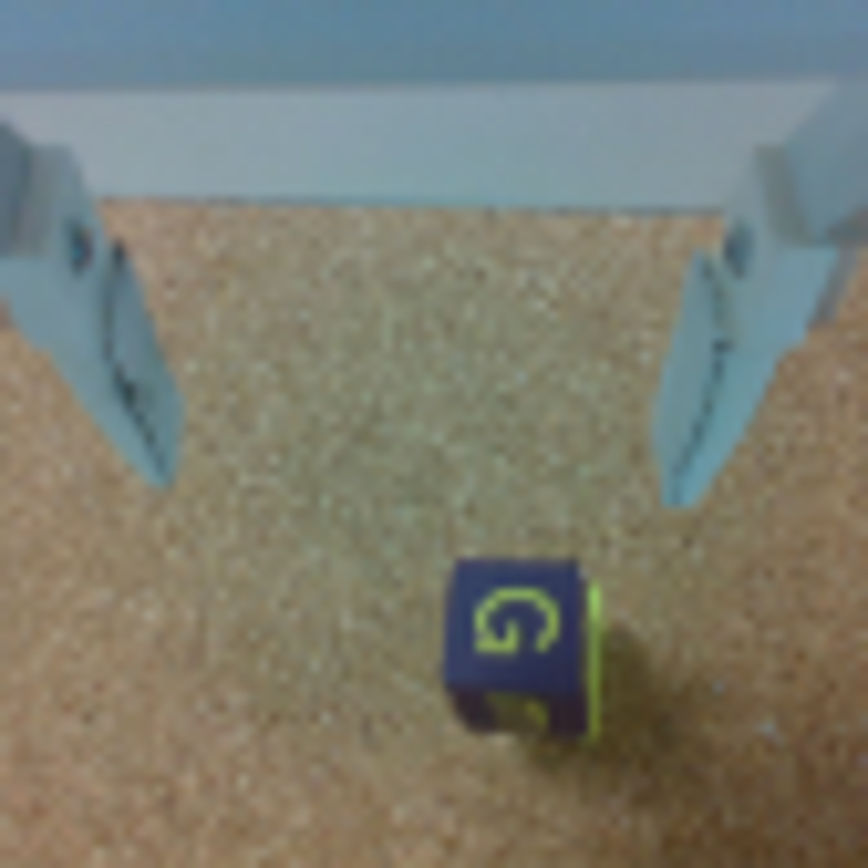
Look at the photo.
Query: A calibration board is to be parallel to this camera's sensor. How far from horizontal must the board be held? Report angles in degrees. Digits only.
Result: 35
